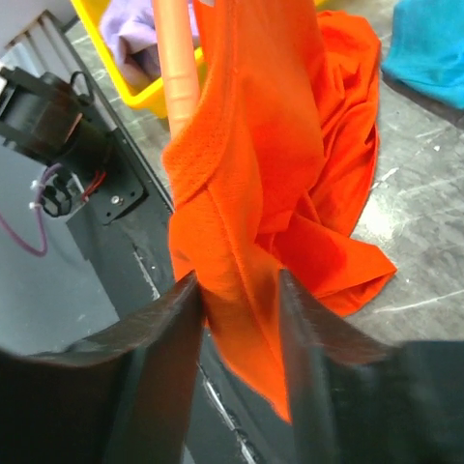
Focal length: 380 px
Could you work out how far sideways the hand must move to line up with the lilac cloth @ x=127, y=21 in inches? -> Left by 5.7 inches.
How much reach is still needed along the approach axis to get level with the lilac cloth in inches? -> About 14.9 inches.
